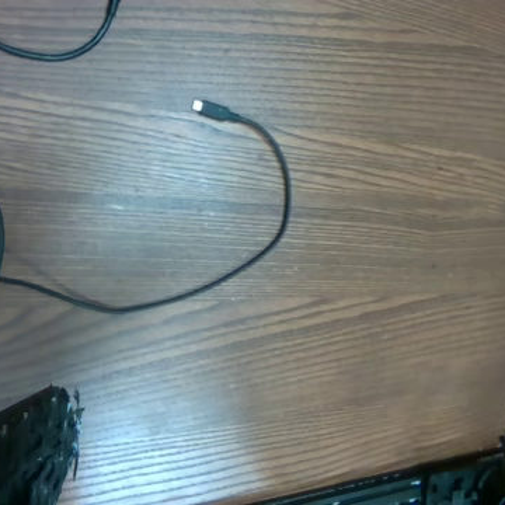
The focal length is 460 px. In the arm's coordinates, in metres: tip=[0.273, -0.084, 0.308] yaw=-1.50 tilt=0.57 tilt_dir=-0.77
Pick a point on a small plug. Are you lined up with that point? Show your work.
Small plug: at (205, 107)
Going straight down, the gripper lands at: (134, 262)
Gap right in the picture ≈ 0.060 m
Gap up in the picture ≈ 0.132 m
Picture right, in the arm's axes = (cos(yaw), sin(yaw)) = (cos(-1.50), sin(-1.50)) = (0.071, -0.997)
Picture up, in the arm's axes = (-sin(yaw), cos(yaw)) = (0.997, 0.071)
Move = gap right × picture right + gap up × picture up = 0.060 × (0.071, -0.997) + 0.132 × (0.997, 0.071) = (0.136, -0.050) m
Target = tip + move = (0.273, -0.084) + (0.136, -0.050) = (0.409, -0.134) m
Length of the move = √(0.136² + (-0.050)²) = 0.145 m
Lined up (within 0.02 m)? 0.145 ≥ 0.02, so no
